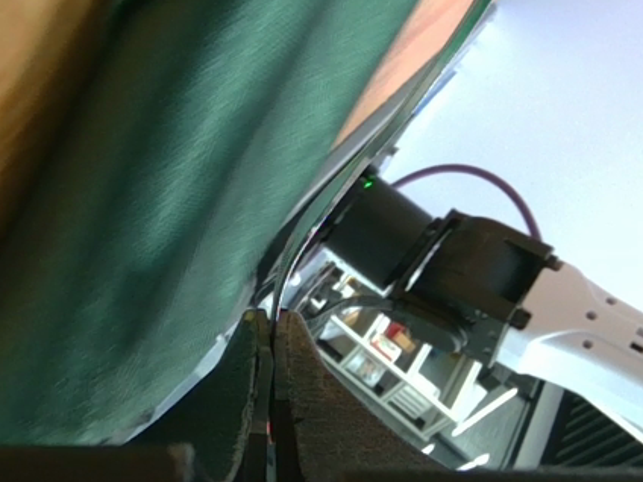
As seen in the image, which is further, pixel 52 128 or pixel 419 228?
pixel 419 228

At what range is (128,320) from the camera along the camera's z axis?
116mm

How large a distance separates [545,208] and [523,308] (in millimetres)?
355

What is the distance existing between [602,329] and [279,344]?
328 millimetres

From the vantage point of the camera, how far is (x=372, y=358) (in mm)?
4408

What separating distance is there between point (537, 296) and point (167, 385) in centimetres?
30.9

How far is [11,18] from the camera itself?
7.7 centimetres

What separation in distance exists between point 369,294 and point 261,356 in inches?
14.10

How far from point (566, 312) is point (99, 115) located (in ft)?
1.19

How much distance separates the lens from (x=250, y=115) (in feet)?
0.36

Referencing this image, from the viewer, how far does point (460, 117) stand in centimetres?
72.5

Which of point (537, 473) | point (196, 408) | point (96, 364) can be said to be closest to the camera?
point (537, 473)

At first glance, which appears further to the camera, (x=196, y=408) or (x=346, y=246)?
(x=346, y=246)

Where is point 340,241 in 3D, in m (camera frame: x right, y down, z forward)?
(0.012, 0.000, 0.446)

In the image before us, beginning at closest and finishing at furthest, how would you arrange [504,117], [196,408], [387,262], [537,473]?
1. [537,473]
2. [196,408]
3. [387,262]
4. [504,117]

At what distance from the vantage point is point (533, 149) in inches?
27.77

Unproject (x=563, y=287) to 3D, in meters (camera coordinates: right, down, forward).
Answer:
(0.148, 0.028, 0.414)

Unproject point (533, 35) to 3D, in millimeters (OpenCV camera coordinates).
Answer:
(204, -200, 649)

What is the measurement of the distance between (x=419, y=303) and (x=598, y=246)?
1.228 ft

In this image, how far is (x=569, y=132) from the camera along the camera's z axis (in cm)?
67.9

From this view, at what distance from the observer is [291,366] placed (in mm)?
106

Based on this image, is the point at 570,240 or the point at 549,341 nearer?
the point at 549,341

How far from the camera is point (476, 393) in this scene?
14.665ft
